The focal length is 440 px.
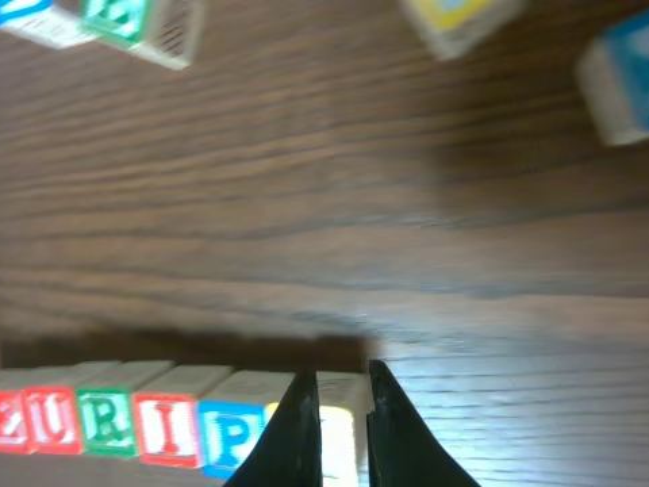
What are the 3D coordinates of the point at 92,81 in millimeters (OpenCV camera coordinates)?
(-108, -76, 204)

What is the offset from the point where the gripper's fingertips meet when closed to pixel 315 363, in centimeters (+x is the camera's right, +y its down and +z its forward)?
(-0.5, 1.5, 8.7)

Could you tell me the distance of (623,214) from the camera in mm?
141

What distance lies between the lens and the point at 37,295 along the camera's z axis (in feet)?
0.753

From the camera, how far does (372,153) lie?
0.166 m

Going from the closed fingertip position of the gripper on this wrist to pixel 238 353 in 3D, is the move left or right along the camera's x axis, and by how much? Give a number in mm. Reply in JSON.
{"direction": "left", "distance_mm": 39}

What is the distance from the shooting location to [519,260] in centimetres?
15.3

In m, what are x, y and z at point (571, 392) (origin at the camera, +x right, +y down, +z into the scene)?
(0.087, 0.052, 0.152)

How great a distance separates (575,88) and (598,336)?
8.3cm

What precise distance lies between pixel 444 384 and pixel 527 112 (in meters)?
0.103

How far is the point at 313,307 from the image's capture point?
180 millimetres

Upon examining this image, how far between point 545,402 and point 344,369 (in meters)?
0.075

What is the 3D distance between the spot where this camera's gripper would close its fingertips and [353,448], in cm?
6.6

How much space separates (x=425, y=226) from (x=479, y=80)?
0.178 feet

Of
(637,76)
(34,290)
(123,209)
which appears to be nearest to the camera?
(637,76)

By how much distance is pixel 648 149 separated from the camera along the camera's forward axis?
0.451 ft

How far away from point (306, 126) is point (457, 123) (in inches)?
2.27

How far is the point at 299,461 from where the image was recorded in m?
0.061

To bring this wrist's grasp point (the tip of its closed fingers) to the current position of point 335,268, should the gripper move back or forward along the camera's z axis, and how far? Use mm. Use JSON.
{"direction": "forward", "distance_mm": 80}

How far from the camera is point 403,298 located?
0.551 feet

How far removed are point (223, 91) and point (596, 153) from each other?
0.466 feet

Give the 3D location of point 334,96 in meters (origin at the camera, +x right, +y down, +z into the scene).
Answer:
(0.004, -0.056, 0.168)

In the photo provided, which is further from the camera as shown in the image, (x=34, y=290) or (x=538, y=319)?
(x=34, y=290)

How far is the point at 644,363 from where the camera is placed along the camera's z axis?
0.472 feet

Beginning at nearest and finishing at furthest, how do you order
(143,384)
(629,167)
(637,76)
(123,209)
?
(637,76), (629,167), (143,384), (123,209)

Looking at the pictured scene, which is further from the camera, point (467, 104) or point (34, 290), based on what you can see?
point (34, 290)

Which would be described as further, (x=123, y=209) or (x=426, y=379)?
(x=123, y=209)
